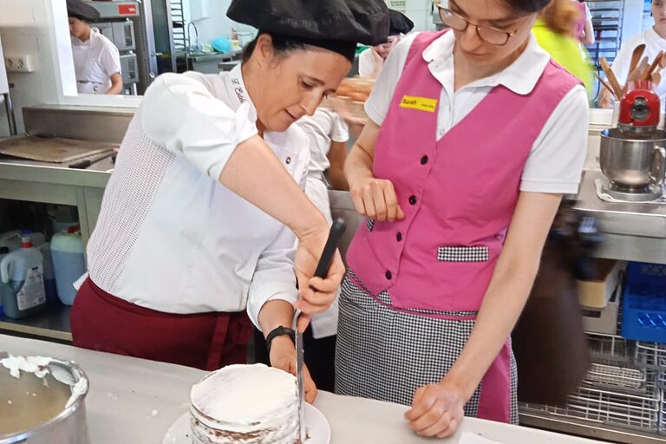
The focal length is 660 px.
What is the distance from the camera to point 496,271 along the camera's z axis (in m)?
1.14

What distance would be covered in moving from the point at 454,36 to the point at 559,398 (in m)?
1.22

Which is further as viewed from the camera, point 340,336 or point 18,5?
point 18,5

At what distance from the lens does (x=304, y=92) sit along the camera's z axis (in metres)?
1.14

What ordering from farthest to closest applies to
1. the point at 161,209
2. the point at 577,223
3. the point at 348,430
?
the point at 577,223 > the point at 161,209 > the point at 348,430

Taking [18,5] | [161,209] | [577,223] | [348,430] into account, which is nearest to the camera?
[348,430]

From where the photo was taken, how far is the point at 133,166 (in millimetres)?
1170

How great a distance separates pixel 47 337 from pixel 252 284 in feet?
6.02

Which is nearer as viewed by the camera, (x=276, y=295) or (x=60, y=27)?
(x=276, y=295)

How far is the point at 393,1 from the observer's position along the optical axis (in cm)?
520

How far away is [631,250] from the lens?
190cm

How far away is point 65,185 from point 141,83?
8.90 feet

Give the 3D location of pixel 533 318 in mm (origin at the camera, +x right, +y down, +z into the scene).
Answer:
(538, 259, 1766)

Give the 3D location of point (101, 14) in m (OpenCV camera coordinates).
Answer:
(-1.52, -1.36, 4.32)

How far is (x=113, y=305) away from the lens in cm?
124

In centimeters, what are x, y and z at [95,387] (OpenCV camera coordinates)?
(-39, 27, 109)

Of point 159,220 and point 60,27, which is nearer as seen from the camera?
point 159,220

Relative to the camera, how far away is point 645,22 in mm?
4625

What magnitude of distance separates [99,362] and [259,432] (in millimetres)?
506

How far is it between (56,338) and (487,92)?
7.26 ft

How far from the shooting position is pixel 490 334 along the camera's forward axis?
110cm

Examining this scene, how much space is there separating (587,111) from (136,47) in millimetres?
4386

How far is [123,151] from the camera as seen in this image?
1199 millimetres
